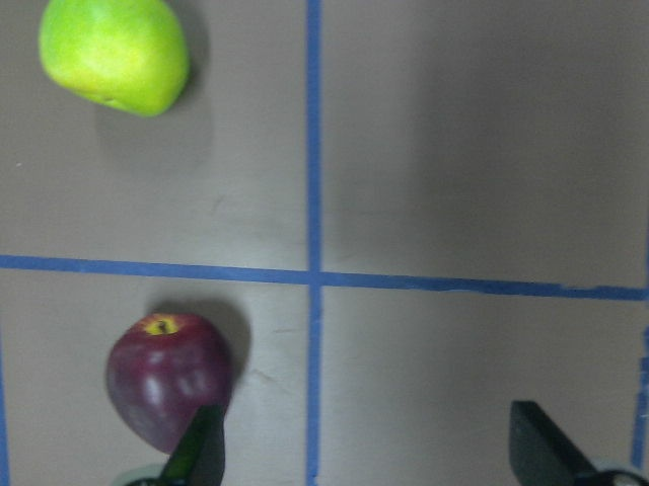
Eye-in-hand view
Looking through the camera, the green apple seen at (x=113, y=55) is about 250mm away.
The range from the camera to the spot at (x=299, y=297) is 341mm.
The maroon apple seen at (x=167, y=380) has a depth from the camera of 288mm.
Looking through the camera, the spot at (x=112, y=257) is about 341mm away.
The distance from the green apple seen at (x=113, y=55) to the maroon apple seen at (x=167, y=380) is 189mm.
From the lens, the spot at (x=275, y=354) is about 347mm away.
